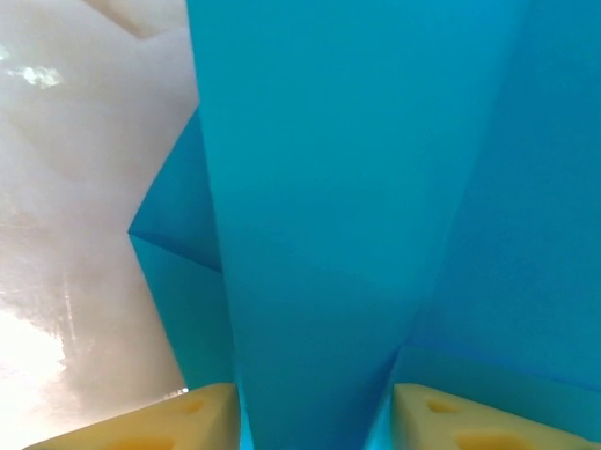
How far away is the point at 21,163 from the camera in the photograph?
80mm

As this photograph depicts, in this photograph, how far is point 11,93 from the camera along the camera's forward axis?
0.077m

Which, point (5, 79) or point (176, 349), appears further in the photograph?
point (176, 349)

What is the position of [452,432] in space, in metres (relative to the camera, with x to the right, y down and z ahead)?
(0.023, 0.032, 0.068)

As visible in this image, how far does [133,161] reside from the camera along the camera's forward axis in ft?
0.279

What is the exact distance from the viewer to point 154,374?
0.097 m

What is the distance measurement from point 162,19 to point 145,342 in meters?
0.063

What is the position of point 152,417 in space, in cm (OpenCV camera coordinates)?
(-2.4, 3.2, 7.5)

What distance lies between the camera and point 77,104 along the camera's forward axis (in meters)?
0.080

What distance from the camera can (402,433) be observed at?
80mm

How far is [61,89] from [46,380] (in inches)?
2.22

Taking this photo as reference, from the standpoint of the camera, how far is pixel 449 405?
77 mm

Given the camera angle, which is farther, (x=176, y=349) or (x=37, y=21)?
(x=176, y=349)

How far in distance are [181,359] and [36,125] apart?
0.053 metres

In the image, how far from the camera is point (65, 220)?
84 mm

